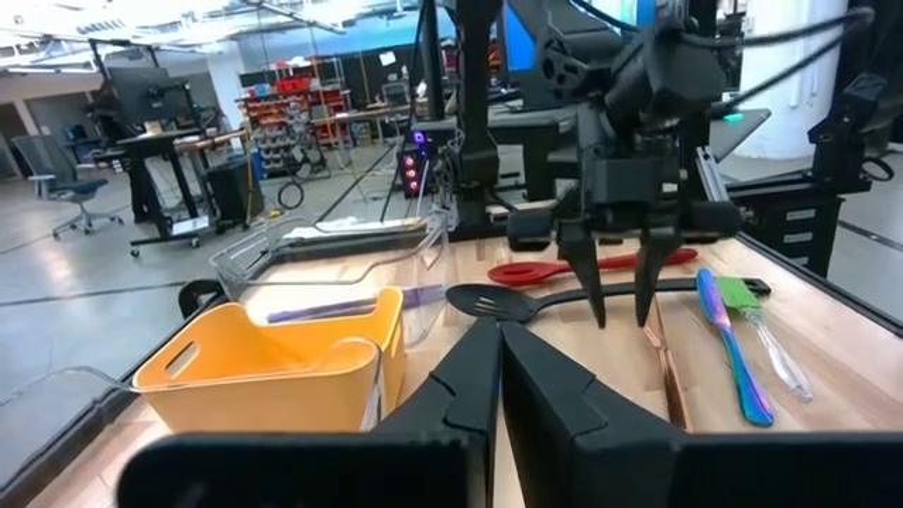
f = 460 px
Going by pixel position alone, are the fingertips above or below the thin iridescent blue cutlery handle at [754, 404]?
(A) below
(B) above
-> B
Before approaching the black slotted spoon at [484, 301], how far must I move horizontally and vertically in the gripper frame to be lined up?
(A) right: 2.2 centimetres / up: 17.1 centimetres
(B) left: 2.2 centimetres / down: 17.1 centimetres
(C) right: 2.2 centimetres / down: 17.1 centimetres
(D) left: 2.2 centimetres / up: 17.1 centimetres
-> C
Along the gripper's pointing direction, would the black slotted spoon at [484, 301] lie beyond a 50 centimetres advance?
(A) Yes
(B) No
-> B
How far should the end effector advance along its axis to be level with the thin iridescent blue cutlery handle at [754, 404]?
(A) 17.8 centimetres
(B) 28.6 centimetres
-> A
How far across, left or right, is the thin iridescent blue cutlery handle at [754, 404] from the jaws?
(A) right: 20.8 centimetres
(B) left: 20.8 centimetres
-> A
